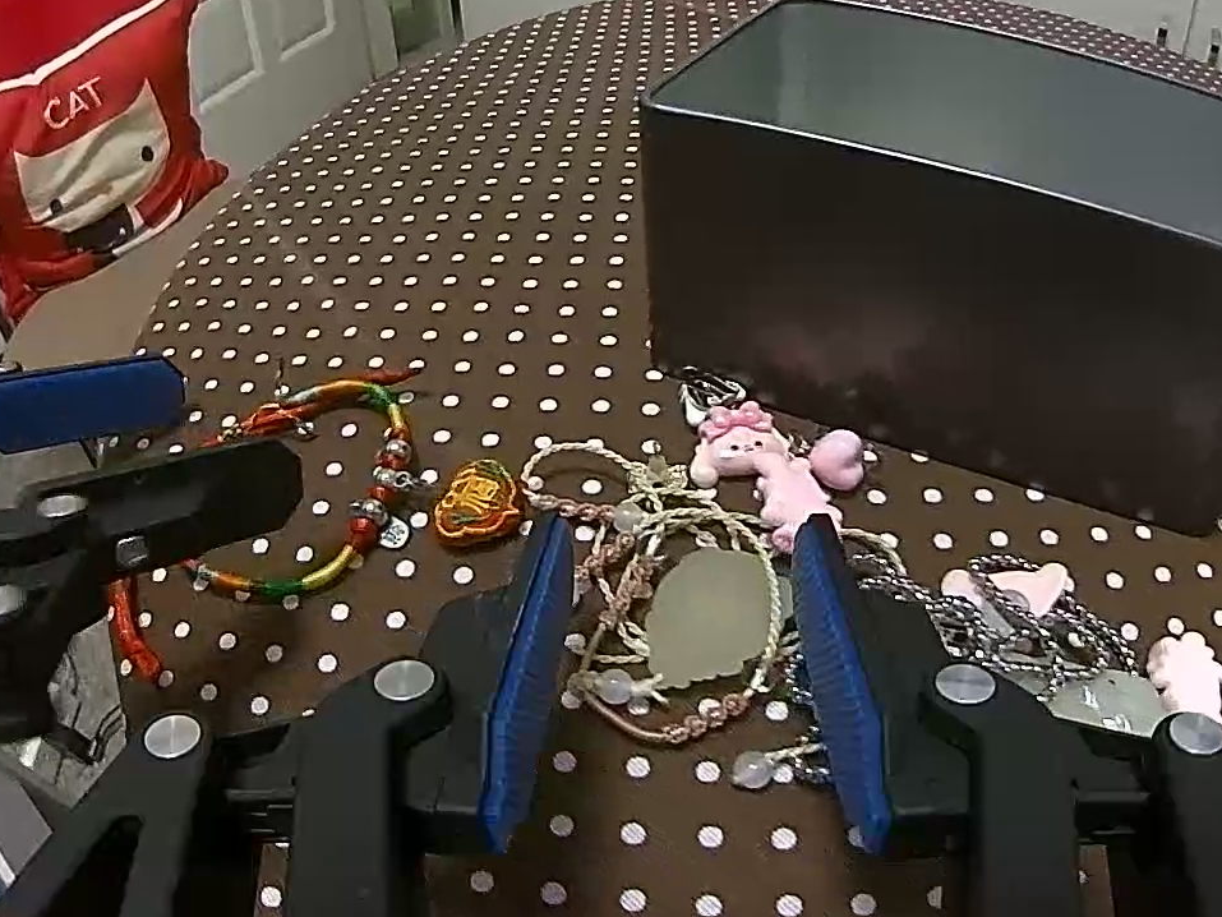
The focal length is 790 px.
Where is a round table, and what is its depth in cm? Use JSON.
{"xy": [452, 144], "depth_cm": 28.4}
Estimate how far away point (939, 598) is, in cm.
13.2
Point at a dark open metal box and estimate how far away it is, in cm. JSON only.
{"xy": [974, 262], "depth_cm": 13.2}
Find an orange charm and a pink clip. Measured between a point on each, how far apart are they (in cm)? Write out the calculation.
Orange charm: at (476, 505), depth: about 15.1 cm
Pink clip: at (1185, 677), depth: about 11.3 cm
Offset in the image plane: about 13.5 cm
Depth offset = 15.1 - 11.3 = 3.8 cm
Straight-line distance = sqrt(offset in the image plane^2 + depth offset^2) = sqrt(13.5^2 + 3.8^2) = 14.0 cm
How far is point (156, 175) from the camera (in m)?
0.78
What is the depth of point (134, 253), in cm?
76.2
